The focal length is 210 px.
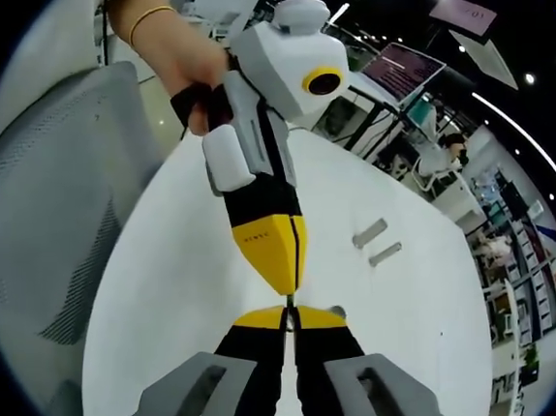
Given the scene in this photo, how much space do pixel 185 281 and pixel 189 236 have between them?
0.053 metres

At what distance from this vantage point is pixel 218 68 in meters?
0.101

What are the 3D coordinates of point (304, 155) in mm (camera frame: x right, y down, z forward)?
(55, -111, 419)

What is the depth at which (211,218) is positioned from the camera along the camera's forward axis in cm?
24.3

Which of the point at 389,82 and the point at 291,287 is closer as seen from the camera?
the point at 291,287

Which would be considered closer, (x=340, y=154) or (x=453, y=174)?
(x=340, y=154)

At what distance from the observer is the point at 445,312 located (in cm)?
31.6

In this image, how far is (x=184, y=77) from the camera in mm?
120

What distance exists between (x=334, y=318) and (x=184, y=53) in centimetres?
19.1

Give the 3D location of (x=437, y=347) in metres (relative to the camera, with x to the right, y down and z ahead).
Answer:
(0.324, 0.283, 0.246)

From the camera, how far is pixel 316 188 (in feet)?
1.201

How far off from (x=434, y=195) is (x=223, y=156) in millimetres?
3845

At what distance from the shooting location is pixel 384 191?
19.30 inches

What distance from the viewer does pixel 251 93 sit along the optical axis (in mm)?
107

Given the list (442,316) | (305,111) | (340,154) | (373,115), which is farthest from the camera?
(373,115)

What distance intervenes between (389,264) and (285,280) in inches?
12.24

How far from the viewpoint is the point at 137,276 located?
0.538 feet
